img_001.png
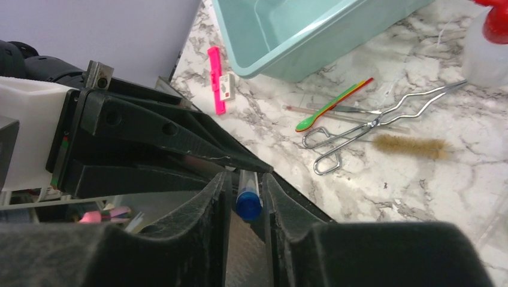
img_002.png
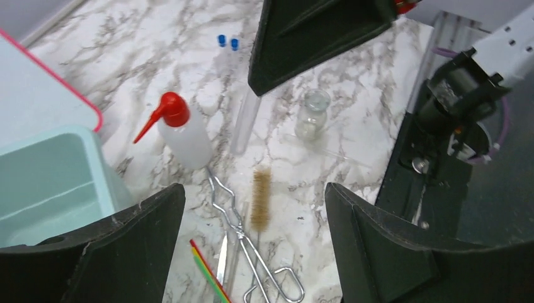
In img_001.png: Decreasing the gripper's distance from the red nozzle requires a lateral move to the right.
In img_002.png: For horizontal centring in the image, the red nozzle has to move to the right.
